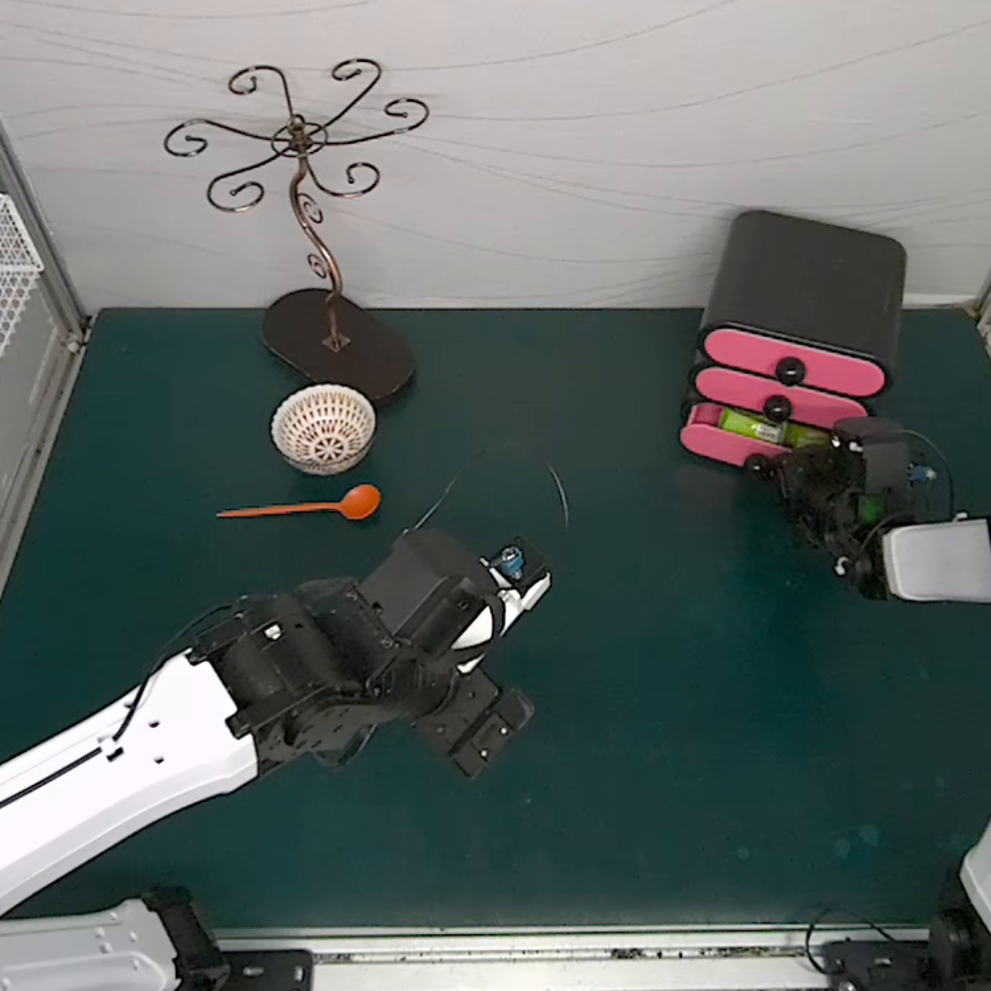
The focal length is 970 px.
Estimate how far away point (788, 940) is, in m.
0.80
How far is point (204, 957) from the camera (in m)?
0.66
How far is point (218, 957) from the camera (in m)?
0.67
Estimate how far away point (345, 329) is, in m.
1.19
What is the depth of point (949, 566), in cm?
68.1
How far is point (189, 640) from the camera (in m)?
0.51
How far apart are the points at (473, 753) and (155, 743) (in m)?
0.25
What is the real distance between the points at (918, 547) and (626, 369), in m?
0.54
